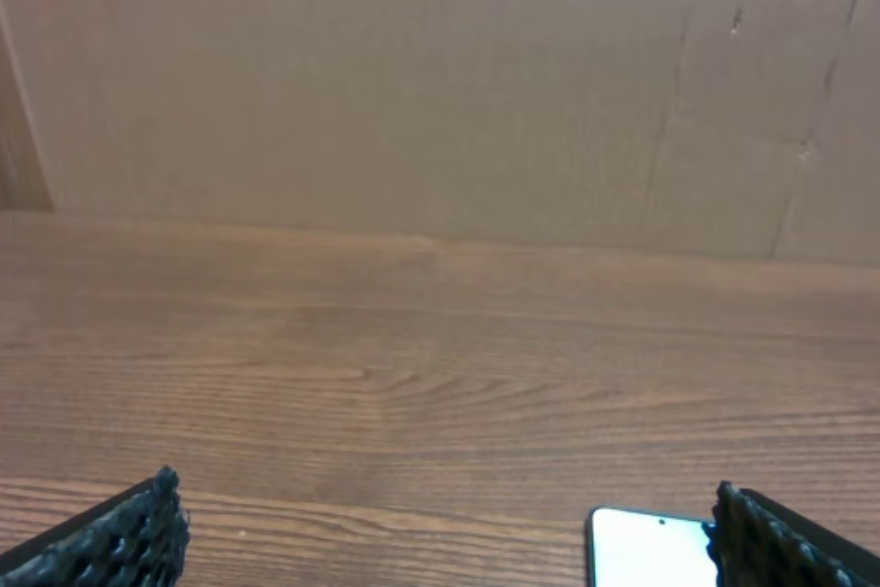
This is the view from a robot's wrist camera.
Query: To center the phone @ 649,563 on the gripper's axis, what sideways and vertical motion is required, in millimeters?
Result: 97 mm right, 159 mm down
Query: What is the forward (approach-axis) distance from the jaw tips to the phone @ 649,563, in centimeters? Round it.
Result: 12 cm
